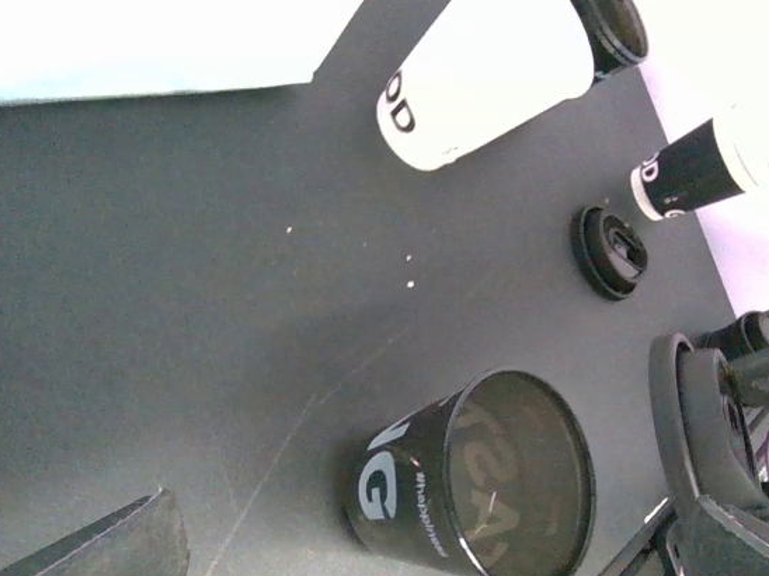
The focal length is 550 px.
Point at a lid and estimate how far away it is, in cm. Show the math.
Pixel: (609, 251)
Edge pixels: (574, 219), (637, 282)
Apparent span = sqrt((637 - 574)^2 + (282 - 219)^2) = 89 px
True span ≈ 7.9 cm
Depth = focal length * true span / apparent span = 550 * 7.9 / 89 = 48.8 cm
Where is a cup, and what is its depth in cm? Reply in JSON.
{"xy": [473, 487], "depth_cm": 28.3}
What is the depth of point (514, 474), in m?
0.269
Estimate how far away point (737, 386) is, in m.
0.236
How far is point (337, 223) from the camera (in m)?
0.307
